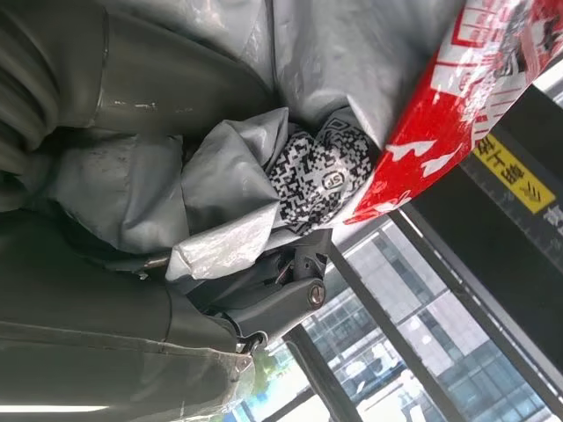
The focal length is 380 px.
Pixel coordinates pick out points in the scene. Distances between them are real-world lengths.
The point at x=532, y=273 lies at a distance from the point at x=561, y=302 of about 24 millimeters.
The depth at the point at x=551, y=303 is 237 millimeters.
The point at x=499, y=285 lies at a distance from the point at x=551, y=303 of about 32 millimeters.
